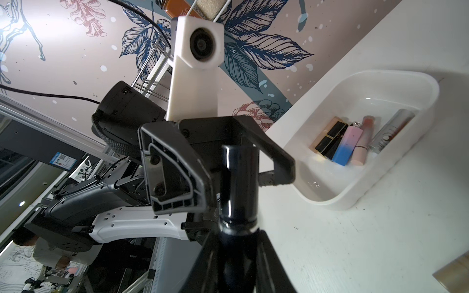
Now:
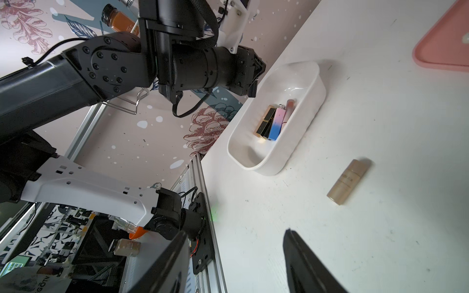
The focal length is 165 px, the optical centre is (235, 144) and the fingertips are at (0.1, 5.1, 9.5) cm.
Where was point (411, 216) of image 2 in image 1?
out of view
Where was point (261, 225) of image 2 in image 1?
[315, 267]
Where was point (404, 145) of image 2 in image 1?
out of view
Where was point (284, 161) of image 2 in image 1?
[356, 199]
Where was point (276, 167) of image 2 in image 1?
[345, 204]
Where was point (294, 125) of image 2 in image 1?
[383, 161]
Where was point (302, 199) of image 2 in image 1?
[382, 258]
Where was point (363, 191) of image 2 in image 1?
out of view
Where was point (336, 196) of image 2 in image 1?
[451, 284]
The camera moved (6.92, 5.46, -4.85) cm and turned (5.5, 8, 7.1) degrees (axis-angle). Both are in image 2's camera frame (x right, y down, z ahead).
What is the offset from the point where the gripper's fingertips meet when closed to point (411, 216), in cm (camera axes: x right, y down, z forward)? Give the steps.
In image 1: out of view, so can't triangulate
Depth ≈ 18.4 cm
Right of the camera ≈ 19.7 cm
Down from the camera ≈ 7.5 cm
From the fingertips = (right, down, depth) - fingertips = (19.7, 7.5, 18.4) - (0.1, 5.1, 9.5) = (19.6, 2.4, 8.9) cm
Between the fingers? no
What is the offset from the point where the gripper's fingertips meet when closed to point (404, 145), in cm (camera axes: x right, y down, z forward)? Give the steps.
In image 1: out of view, so can't triangulate
Depth ≈ 21.6 cm
Right of the camera = (x - centre x) × depth / focal length = (404 - 235) × 21.6 / 165 = 22.1 cm
Down from the camera = (y - centre y) × depth / focal length = (145 - 144) × 21.6 / 165 = 0.1 cm
From the fingertips = (right, down, depth) - fingertips = (22.1, 0.1, 21.6) - (0.1, 5.1, 9.5) = (22.0, -5.0, 12.1) cm
Between the fingers? no
